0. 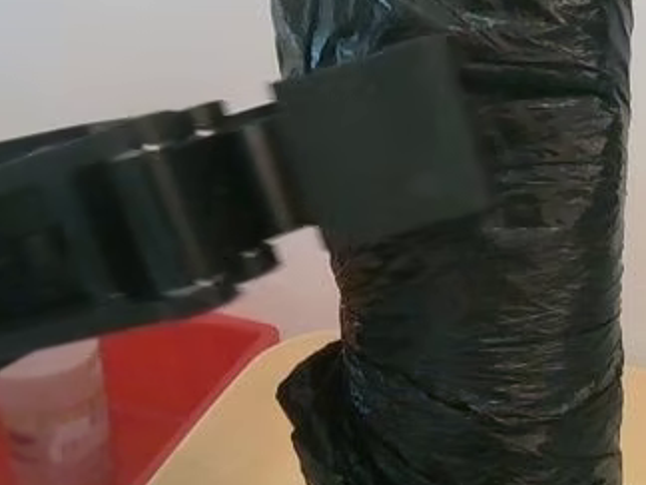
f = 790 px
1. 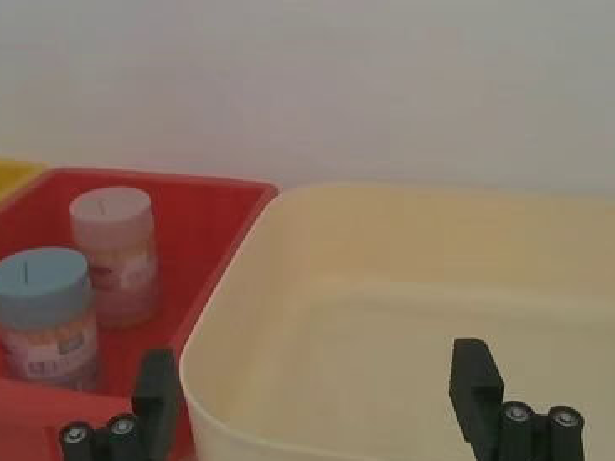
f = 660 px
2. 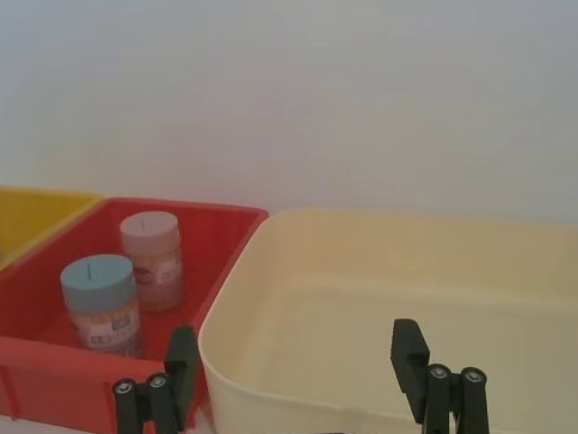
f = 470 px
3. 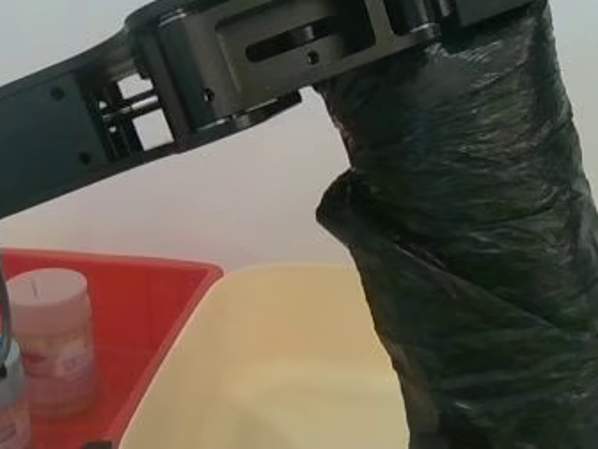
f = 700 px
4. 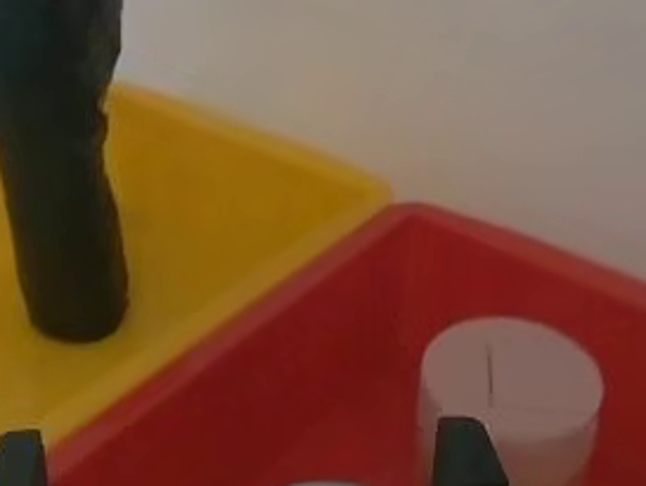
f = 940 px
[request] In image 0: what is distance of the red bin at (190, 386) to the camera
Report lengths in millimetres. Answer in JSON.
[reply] {"answer_mm": 458}
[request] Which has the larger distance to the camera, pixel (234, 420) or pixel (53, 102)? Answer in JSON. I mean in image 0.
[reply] {"answer": "pixel (53, 102)"}
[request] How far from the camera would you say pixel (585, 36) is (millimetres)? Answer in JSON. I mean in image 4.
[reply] {"answer_mm": 376}
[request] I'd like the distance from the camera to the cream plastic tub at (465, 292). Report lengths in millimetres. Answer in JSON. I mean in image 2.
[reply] {"answer_mm": 452}
